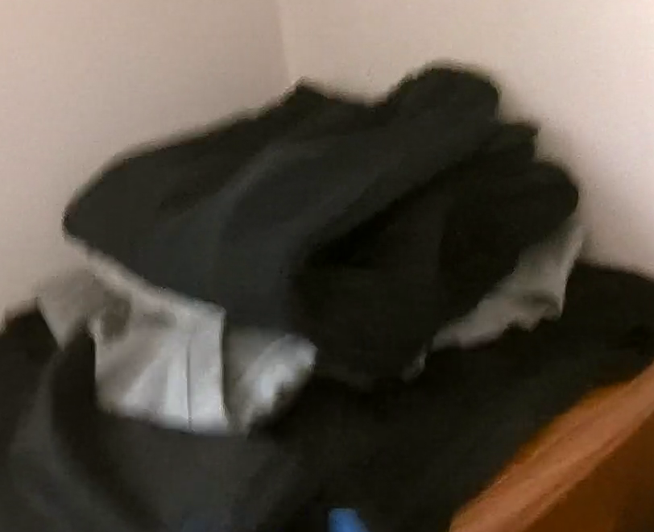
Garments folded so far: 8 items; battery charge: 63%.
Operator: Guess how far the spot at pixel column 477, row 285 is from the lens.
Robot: 29.1cm
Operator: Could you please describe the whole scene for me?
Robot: A loose pile of dark and pale grey fabric, which looks like clothing, sits in front of a corner where two pale walls meet. More dark fabric lies underneath it, and a brown wooden edge shows at the lower right. A small bit of something blue is visible at the bottom.
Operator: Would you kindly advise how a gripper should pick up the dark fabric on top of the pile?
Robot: Pinch a raised fold of the fabric and lift it slowly so the layers below are not dragged along.
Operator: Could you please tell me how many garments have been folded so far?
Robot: So far, 8 garments have been folded.
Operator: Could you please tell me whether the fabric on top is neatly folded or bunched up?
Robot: Loosely bunched up.
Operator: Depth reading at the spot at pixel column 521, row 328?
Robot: 30.6cm
